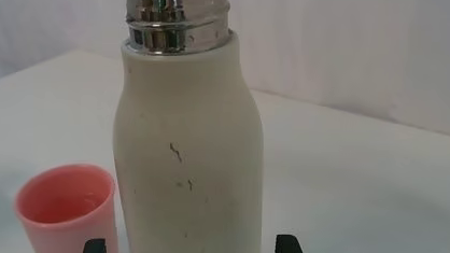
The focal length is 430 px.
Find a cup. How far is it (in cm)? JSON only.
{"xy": [65, 204], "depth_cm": 32.1}
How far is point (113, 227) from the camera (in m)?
0.297
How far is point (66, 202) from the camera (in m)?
0.321
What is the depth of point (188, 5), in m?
0.148
